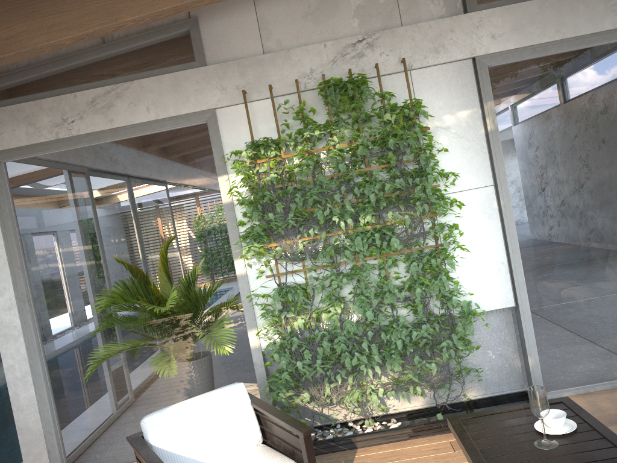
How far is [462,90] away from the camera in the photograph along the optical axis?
403cm

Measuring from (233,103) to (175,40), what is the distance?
2.21 feet

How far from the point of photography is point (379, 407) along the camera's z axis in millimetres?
4220

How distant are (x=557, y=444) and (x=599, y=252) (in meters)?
1.98

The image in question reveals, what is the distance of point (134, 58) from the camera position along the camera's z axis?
4.13 meters

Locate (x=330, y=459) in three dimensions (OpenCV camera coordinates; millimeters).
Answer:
(155, 1606, 3763)

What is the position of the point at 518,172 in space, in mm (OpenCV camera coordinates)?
(1595, -446, 4058)

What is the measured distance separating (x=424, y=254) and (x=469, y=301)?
1.53ft

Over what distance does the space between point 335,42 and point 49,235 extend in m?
2.68

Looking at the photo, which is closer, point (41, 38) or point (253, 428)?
point (253, 428)

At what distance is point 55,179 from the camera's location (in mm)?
4184

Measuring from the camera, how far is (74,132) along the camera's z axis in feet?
13.5

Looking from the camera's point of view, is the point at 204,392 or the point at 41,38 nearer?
the point at 41,38

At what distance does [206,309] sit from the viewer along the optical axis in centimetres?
419

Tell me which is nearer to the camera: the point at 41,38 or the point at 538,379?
the point at 41,38

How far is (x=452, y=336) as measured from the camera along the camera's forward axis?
12.9ft

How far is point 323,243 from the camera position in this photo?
3916 millimetres

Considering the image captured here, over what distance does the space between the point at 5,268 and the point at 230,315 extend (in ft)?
5.89

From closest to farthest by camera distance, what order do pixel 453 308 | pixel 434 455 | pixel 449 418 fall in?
pixel 449 418
pixel 434 455
pixel 453 308

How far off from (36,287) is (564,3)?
4574mm

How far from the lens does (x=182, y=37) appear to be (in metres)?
4.11

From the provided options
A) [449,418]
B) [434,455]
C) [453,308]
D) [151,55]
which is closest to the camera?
[449,418]

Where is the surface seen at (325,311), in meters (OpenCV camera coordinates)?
(0.12, 0.59, 3.92)
